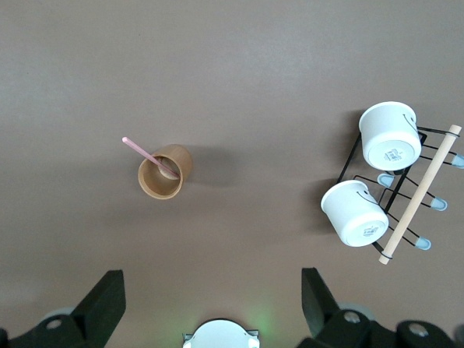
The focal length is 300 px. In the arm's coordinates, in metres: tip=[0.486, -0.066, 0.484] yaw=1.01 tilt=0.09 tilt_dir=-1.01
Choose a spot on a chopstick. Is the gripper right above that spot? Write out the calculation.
Chopstick: pixel (142, 152)
Going straight down, the gripper lands at: (235, 145)
Offset right in the image ≈ -0.144 m
Offset up in the image ≈ 0.013 m (measured in the arm's xy plane; from this camera angle, the point appears below the landing spot)
Image right, in the arm's axes = (cos(yaw), sin(yaw)) = (cos(1.01), sin(1.01)) = (0.532, 0.847)
Image up, in the arm's axes = (-sin(yaw), cos(yaw)) = (-0.847, 0.532)
Move = offset right · image right + offset up · image up = -0.144 · (0.532, 0.847) + 0.013 · (-0.847, 0.532) = (-0.088, -0.115) m
Target = tip + move = (0.486, -0.066) + (-0.088, -0.115) = (0.398, -0.181) m
Distance to move = √((-0.088)² + (-0.115)²) = 0.145 m
Lined up (within 0.02 m)? 0.145 ≥ 0.02, so no
